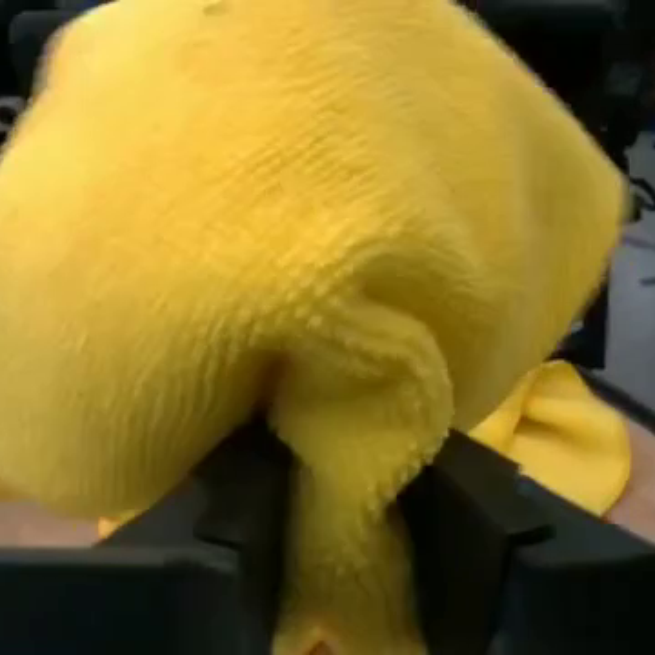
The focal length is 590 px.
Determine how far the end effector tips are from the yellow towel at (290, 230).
4.7 cm
